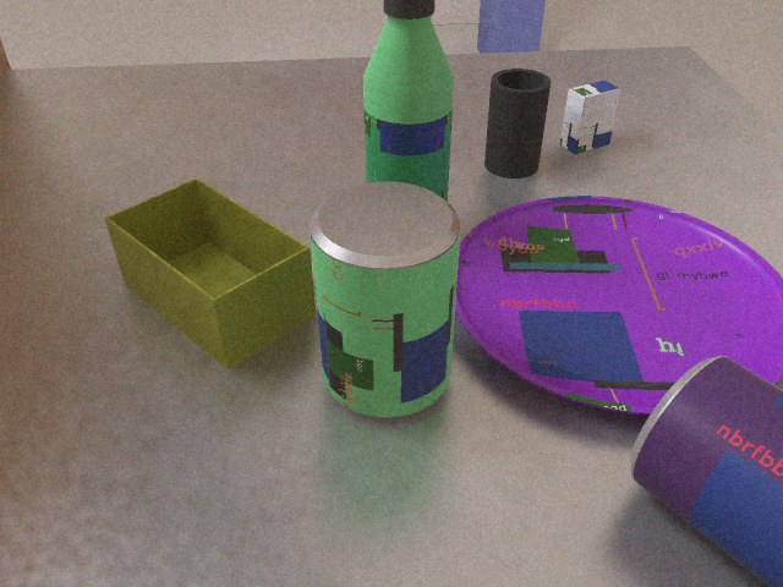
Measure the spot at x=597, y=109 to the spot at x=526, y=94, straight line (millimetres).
92
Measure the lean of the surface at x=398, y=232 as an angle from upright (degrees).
90
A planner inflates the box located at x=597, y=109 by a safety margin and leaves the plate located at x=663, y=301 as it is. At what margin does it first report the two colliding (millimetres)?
93
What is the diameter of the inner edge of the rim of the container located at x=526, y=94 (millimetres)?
36
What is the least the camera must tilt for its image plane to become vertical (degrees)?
39
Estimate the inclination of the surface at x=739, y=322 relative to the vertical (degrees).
81
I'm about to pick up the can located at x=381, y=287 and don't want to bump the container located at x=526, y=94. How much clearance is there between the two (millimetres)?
208
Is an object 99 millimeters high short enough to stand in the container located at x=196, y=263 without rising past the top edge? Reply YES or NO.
NO
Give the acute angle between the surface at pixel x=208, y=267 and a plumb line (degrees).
90
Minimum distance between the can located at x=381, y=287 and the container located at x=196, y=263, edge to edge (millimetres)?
33
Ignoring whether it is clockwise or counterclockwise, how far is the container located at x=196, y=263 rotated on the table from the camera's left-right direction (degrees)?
44
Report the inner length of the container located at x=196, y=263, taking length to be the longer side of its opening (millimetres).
114
